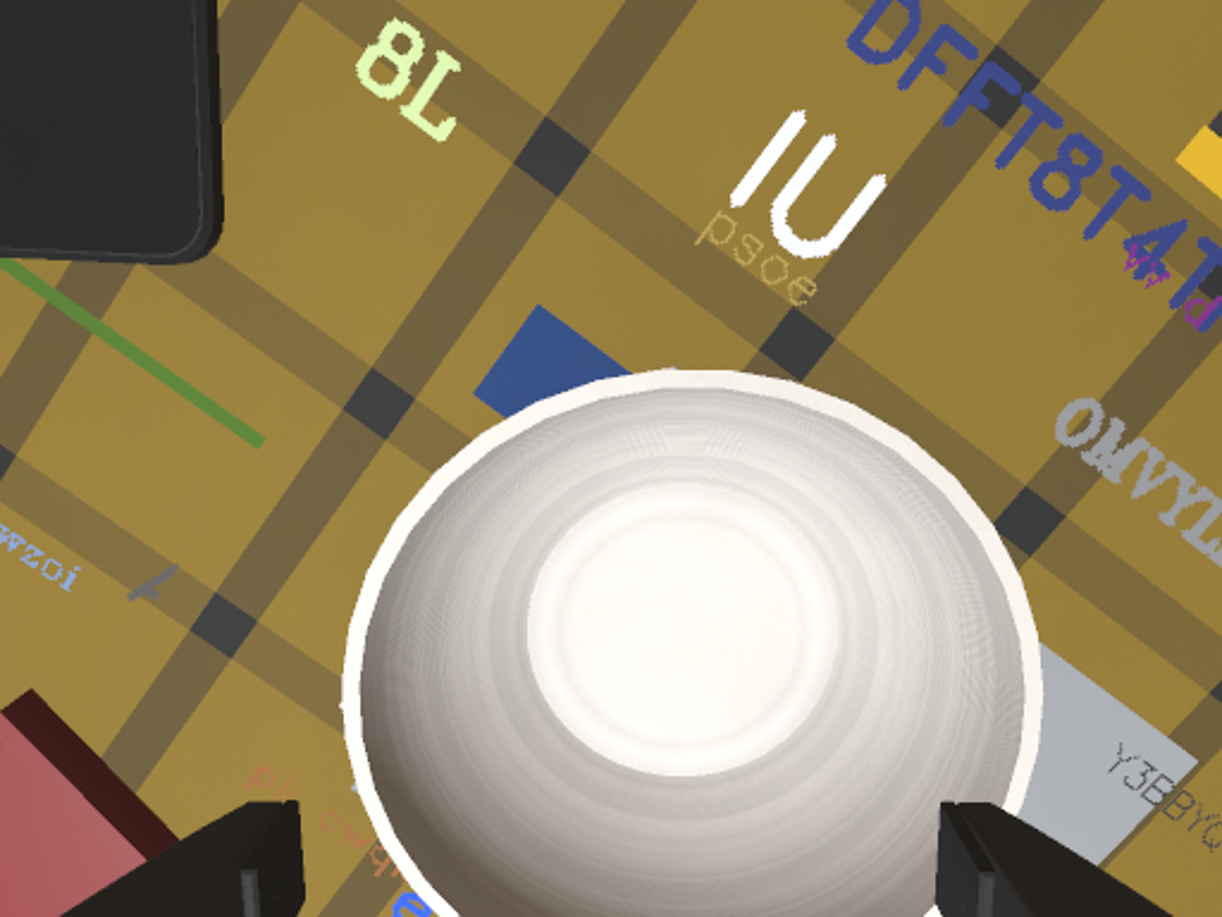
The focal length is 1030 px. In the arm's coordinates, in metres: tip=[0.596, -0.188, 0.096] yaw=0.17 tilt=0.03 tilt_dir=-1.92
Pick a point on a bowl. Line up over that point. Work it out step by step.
Bowl: at (688, 660)
Going straight down, the gripper lands at: (628, 622)
Gap right in the image: about 0.013 m
Gap up in the image: about -0.008 m
Image right, in the arm's axes = (cos(yaw), sin(yaw)) = (cos(0.17), sin(0.17)) = (0.986, 0.169)
Image up, in the arm's axes = (-sin(yaw), cos(yaw)) = (-0.169, 0.986)
Move = gap right * image right + gap up * image up = 0.013 * (0.986, 0.169) + (-0.008) * (-0.169, 0.986) = (0.014, -0.006) m
Target = tip + move = (0.596, -0.188) + (0.014, -0.006) = (0.610, -0.194) m
Distance to move = sqrt(0.014^2 + (-0.006)^2) = 0.015 m
Lined up before moving (within 0.02 m)? 0.015 < 0.02, so yes
